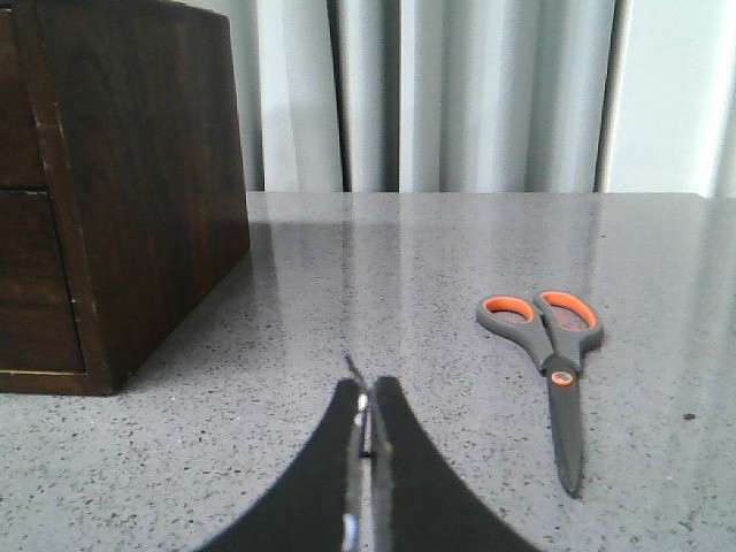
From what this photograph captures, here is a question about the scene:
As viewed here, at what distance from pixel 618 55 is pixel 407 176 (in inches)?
11.23

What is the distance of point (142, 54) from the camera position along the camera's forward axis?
0.324 metres

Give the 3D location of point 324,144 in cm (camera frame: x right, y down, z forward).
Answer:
(-6.2, -15.6, 73.3)

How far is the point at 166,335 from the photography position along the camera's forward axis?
1.199 feet

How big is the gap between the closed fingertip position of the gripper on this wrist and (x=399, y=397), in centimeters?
1.8

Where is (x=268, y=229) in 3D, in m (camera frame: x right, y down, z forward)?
(-0.111, -0.037, 0.603)

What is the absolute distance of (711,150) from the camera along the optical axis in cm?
67.4

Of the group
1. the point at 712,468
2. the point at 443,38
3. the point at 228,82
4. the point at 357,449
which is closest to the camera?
the point at 357,449

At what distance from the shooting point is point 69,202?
270mm

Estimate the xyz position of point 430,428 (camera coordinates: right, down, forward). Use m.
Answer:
(0.028, 0.081, 0.277)

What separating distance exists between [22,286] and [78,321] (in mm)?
32

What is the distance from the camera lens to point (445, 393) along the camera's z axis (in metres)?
0.304

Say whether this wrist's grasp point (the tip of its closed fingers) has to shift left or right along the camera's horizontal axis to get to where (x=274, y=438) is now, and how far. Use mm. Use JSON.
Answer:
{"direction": "left", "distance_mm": 48}

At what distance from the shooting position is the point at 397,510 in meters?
0.071

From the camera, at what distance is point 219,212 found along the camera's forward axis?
44.5 cm

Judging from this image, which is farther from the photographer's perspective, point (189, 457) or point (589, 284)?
point (589, 284)

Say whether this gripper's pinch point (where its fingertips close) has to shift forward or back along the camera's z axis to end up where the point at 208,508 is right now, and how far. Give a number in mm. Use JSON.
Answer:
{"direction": "forward", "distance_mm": 114}

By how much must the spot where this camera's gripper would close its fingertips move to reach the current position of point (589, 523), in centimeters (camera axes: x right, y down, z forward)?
(8.3, 6.9, 10.2)

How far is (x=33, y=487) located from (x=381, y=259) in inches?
12.62

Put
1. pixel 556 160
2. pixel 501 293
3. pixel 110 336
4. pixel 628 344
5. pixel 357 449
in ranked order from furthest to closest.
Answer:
pixel 556 160
pixel 501 293
pixel 628 344
pixel 110 336
pixel 357 449

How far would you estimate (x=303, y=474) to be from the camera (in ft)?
0.257

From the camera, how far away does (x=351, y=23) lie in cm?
66.8

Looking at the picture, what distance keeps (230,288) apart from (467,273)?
194 millimetres

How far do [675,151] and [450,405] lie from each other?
1.834 ft

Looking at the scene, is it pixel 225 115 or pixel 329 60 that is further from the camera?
pixel 329 60

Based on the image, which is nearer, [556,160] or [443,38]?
[443,38]

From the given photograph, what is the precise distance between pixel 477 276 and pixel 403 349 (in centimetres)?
13.7
